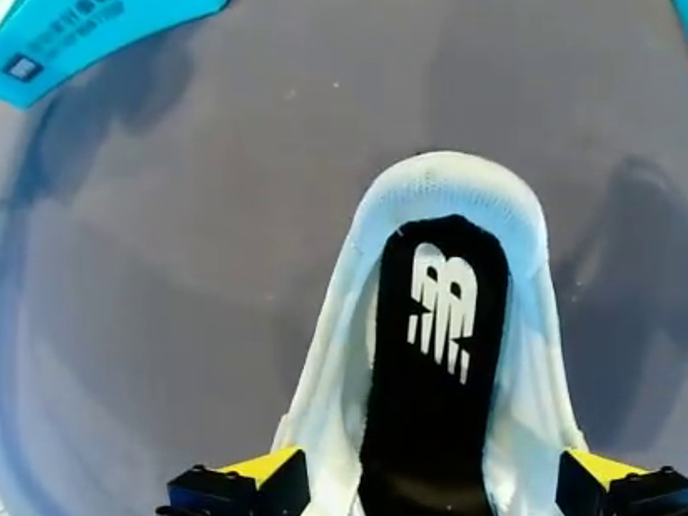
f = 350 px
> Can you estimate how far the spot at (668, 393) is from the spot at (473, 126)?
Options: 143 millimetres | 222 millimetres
222 millimetres
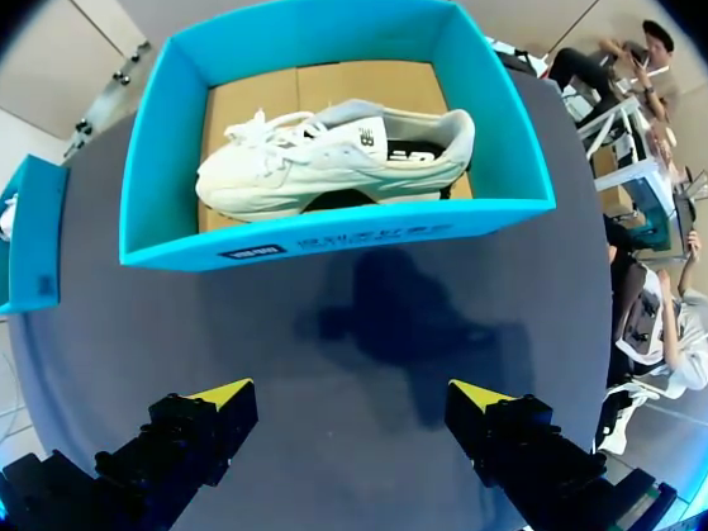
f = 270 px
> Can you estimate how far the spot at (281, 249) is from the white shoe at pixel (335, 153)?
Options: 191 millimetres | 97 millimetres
97 millimetres
